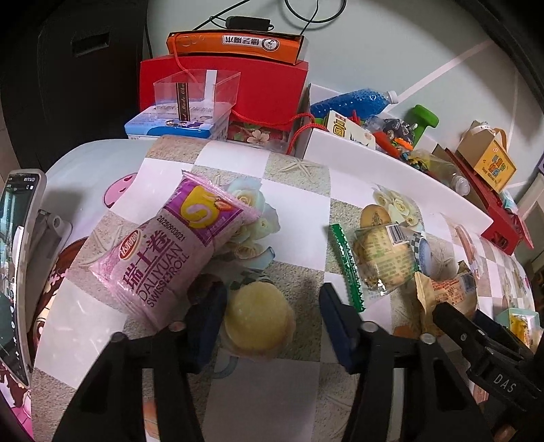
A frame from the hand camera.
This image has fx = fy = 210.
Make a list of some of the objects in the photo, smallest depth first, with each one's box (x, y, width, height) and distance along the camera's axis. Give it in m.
1. pink swiss roll package: [90, 172, 170, 159]; 0.089 m
2. clear wrapped cookie package: [330, 223, 100, 88]; 0.133 m
3. round yellow pastry: [360, 204, 31, 24]; 0.176 m
4. clear plastic box: [154, 69, 86, 55]; 0.201 m
5. red box: [139, 55, 169, 76]; 0.270 m
6. blue plastic bottle: [310, 89, 88, 31]; 0.343 m

